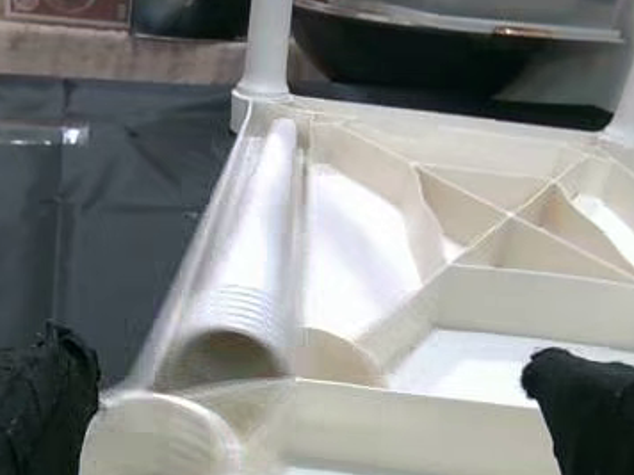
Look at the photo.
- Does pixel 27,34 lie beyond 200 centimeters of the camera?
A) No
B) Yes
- A
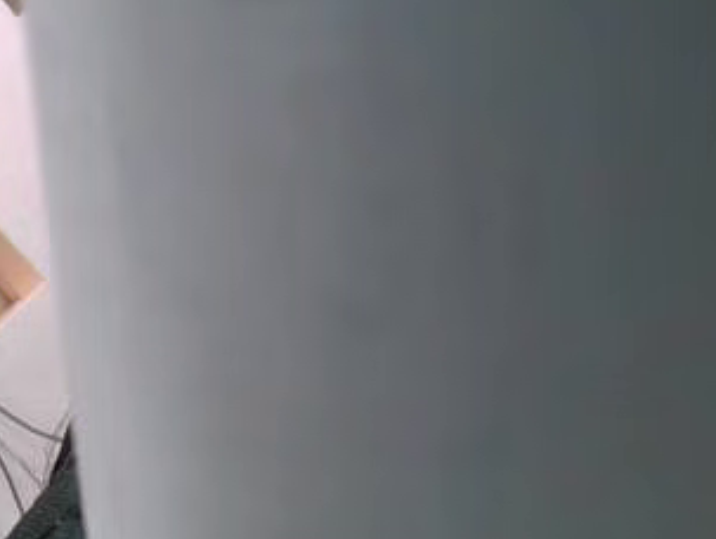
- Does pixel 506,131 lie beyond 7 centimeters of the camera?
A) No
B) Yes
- A
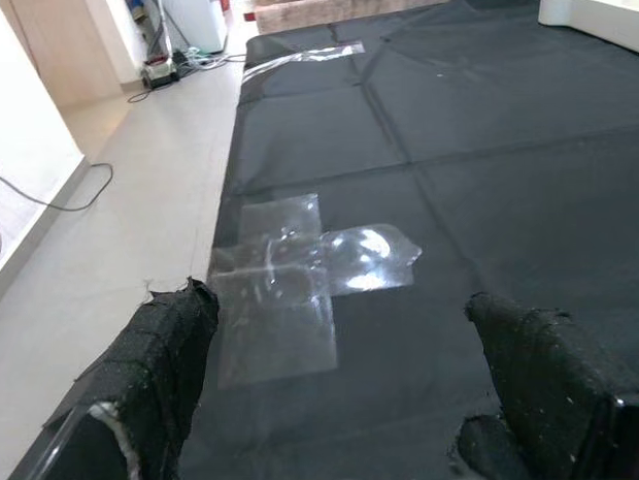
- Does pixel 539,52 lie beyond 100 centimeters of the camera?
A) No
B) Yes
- A
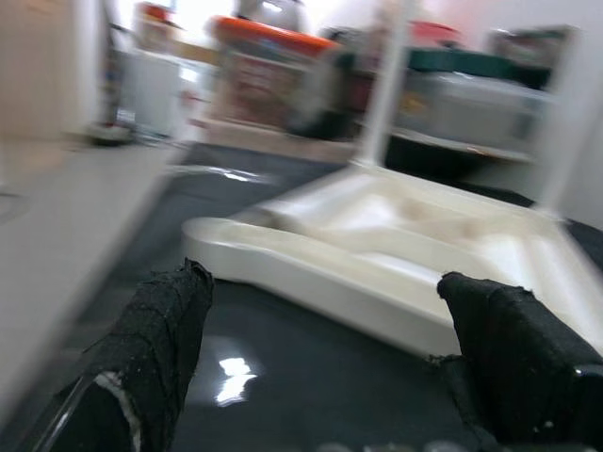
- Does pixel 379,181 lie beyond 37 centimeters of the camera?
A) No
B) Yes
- B
